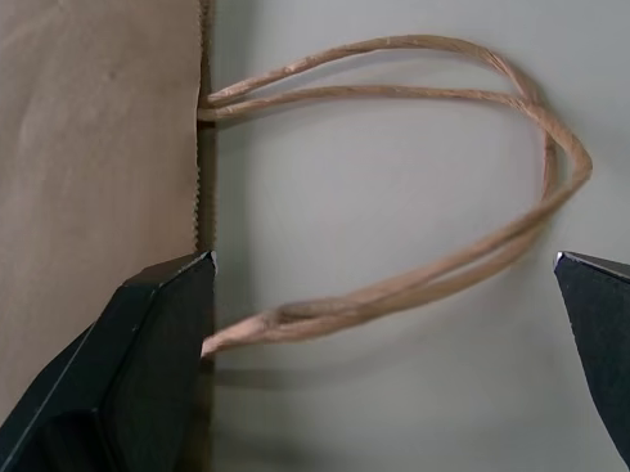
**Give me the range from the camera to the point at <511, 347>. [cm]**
It's roughly 9.8 cm from the lens.

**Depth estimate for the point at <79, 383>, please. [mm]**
Looks like 63 mm.

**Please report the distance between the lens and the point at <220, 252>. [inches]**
5.1 in or so.

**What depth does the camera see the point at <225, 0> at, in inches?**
6.1 in.

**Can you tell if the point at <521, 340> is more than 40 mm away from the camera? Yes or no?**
Yes.

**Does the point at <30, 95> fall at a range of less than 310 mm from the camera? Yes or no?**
Yes.

